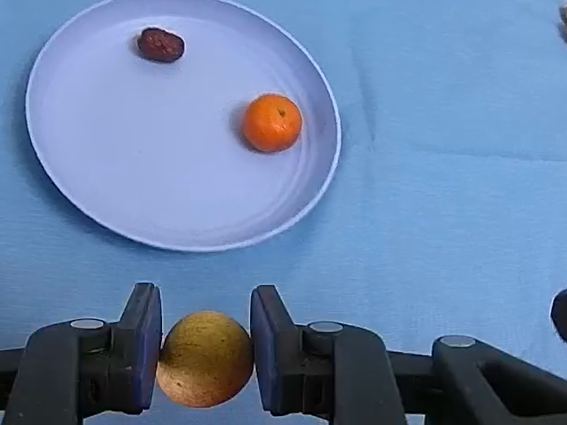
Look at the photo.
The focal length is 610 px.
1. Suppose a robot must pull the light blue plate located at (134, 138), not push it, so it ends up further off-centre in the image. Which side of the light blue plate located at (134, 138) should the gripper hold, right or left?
Left
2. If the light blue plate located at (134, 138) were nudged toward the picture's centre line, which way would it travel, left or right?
Right
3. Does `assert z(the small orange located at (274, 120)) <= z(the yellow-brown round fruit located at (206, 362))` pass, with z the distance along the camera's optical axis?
No
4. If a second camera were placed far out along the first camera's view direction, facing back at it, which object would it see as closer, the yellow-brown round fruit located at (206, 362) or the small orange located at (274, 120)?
The small orange
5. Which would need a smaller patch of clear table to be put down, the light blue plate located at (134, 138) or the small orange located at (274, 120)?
The small orange
